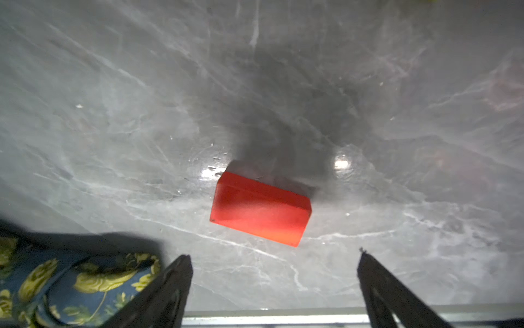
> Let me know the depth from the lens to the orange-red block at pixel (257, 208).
0.111 meters
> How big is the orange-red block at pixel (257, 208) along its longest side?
0.059 meters
